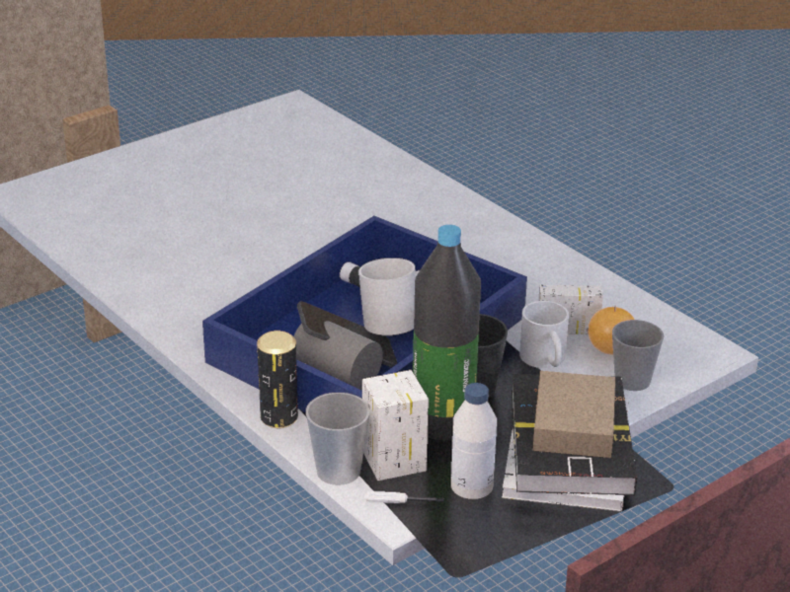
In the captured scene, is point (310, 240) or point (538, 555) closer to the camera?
point (310, 240)

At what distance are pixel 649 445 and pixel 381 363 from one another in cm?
154.4

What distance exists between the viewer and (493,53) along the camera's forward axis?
559.9cm

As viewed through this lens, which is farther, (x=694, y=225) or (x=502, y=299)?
(x=694, y=225)

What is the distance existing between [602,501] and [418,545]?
0.250 metres

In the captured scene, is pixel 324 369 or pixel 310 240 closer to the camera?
pixel 324 369

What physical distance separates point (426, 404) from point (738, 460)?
5.834 feet

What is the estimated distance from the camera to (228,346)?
2.286 m

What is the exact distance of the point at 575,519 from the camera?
6.725 ft

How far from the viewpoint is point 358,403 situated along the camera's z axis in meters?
2.100

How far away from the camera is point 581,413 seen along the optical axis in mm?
2100

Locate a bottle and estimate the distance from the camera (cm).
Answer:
(474, 444), 203.4 cm

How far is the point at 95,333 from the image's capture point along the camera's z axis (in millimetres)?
4022

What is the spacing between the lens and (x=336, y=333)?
2272 millimetres

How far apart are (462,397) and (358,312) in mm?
351

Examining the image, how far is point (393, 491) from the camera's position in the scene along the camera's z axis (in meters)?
2.093

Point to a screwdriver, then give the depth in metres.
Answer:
(396, 497), 2.066 metres

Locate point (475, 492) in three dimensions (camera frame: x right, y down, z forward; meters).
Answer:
(0.106, 0.259, 2.077)

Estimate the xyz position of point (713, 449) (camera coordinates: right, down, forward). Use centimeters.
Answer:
(74.5, 35.9, 369.4)
